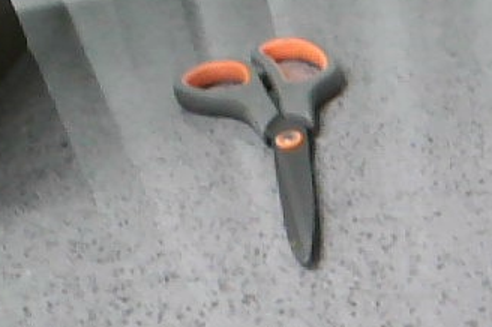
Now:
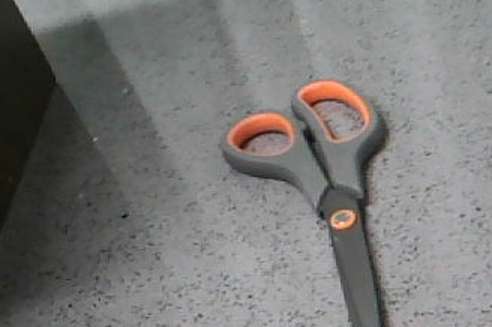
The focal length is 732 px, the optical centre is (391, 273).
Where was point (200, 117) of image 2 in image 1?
[158, 72]
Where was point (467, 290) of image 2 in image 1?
[410, 201]
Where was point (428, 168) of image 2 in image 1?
[383, 110]
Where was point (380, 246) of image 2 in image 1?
[325, 168]
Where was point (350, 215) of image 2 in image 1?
[296, 135]
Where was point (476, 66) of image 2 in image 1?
[440, 37]
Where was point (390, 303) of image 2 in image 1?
[329, 212]
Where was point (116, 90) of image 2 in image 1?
[78, 52]
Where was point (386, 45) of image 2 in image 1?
[353, 22]
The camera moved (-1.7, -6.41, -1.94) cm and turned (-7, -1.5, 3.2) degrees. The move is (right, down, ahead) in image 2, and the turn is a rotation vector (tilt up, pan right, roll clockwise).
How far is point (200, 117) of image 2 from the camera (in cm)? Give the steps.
In image 1: (158, 72)
Lens distortion: small
With the camera's turn undone = (158, 72) rotated by (7, 1.5, -3.2) degrees = (156, -12)
Shift in y = -12 - 117 = -129 px
Pixels from centre = -12 - 273 = -285 px
Depth = (focal length * move down - pixels from centre * move ahead) / shift = (732 * (-6.41) - (-285) * (-1.94)) / (-129) = (-4692.12 - 552.9) / (-129) = -5245.02 / (-129) = 40.7 cm
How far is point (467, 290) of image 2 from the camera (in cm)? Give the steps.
In image 1: (410, 201)
Lens distortion: small
With the camera's turn undone = (410, 201) rotated by (7, 1.5, -3.2) degrees = (423, 108)
Shift in y = 108 - 290 = -182 px
Pixels from centre = 108 - 273 = -165 px
Depth = (focal length * move down - pixels from centre * move ahead) / shift = (732 * (-6.41) - (-165) * (-1.94)) / (-182) = (-4692.12 - 320.1) / (-182) = -5012.22 / (-182) = 27.5 cm
